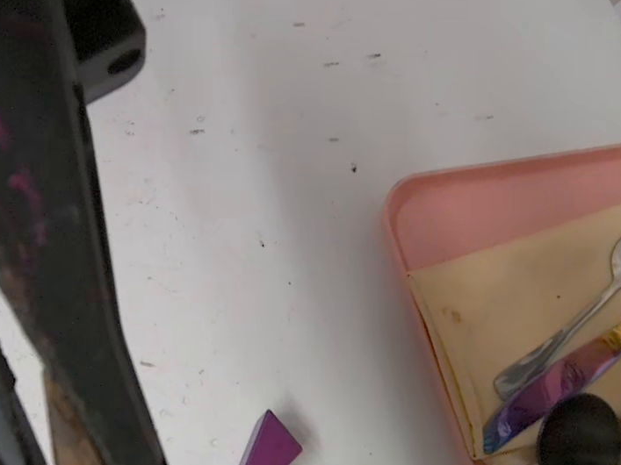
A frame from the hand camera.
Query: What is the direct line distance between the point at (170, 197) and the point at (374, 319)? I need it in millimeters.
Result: 147 millimeters
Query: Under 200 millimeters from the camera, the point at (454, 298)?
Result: no
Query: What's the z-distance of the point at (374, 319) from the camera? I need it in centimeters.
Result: 37.9 centimeters
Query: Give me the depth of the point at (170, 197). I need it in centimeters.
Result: 37.9 centimeters
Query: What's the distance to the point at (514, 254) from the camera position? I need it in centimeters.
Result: 40.6 centimeters
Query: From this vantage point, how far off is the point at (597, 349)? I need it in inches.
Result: 15.8 inches
